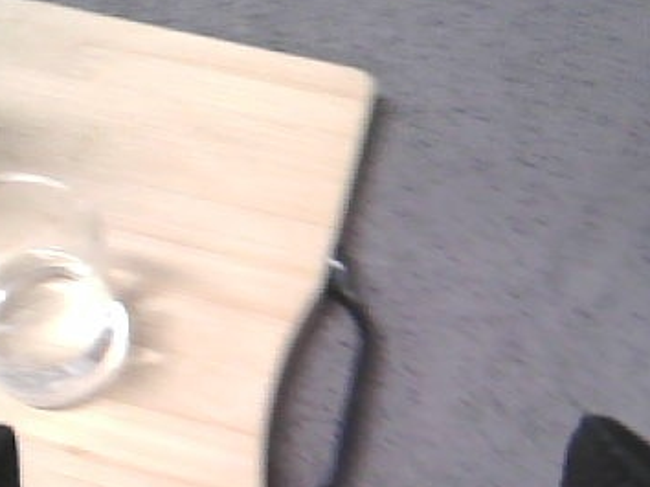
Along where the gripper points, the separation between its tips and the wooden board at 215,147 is 0.226 m.
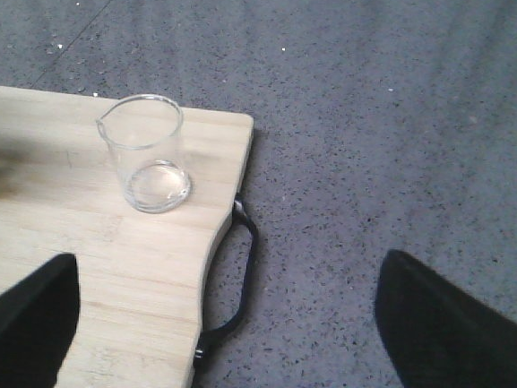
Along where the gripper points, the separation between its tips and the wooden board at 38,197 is 0.165 m.
